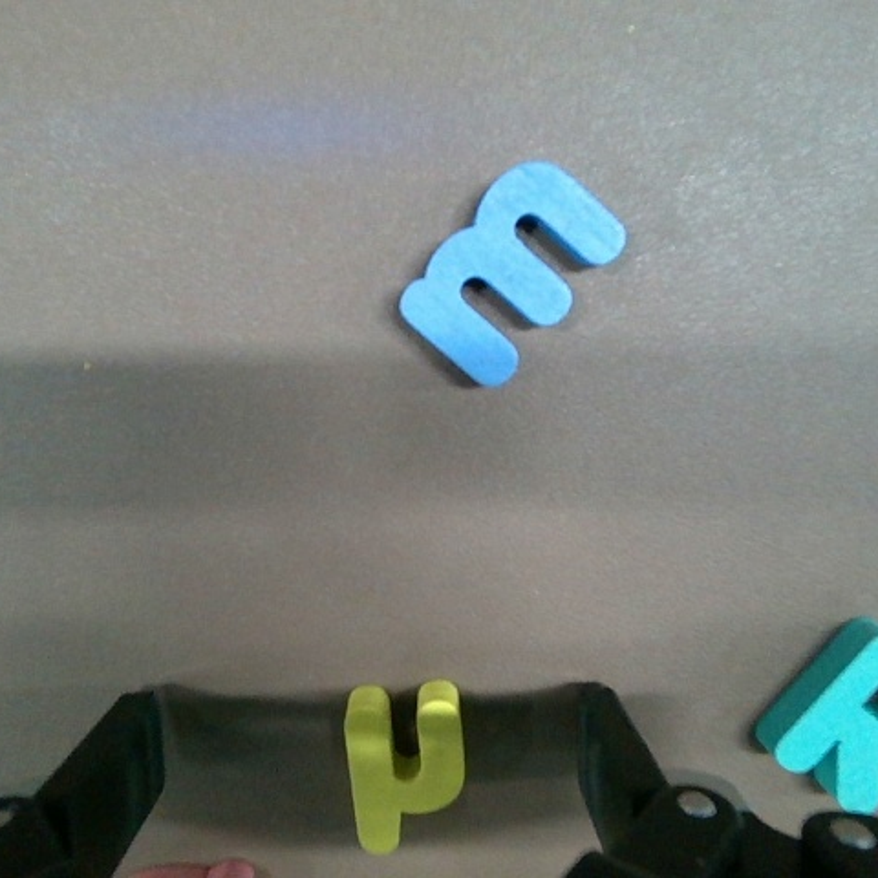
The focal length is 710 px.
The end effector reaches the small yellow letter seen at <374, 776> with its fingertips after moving 0 inches right, 0 inches down and 1 inch back.
